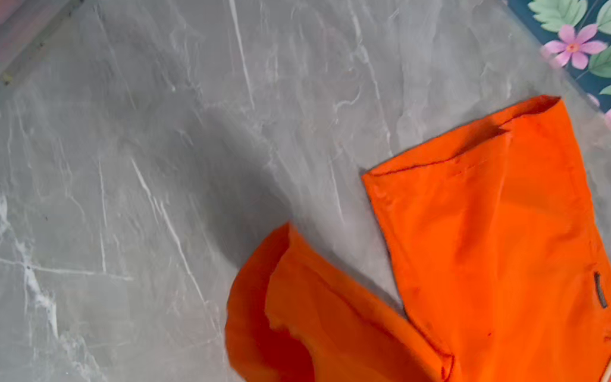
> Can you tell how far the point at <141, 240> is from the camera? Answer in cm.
About 30.0 cm.
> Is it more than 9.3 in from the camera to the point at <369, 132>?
Yep.
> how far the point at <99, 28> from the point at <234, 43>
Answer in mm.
About 111 mm.
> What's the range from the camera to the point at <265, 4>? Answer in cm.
About 39.6 cm.
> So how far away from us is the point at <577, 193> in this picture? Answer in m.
About 0.514 m.
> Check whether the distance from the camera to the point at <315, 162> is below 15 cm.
Nope.
